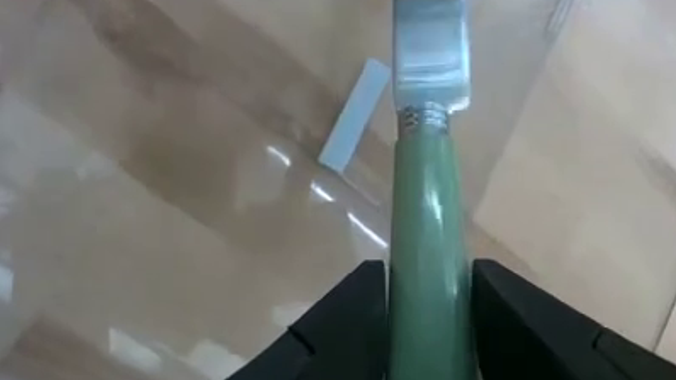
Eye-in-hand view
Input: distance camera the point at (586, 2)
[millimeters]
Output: 215
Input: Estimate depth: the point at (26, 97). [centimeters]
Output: 15.8
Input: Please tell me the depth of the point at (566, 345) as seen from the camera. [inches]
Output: 2.6
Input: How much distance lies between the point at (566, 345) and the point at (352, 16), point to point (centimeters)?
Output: 14.1
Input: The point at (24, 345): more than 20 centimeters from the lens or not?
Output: nope
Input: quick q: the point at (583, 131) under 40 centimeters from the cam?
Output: yep
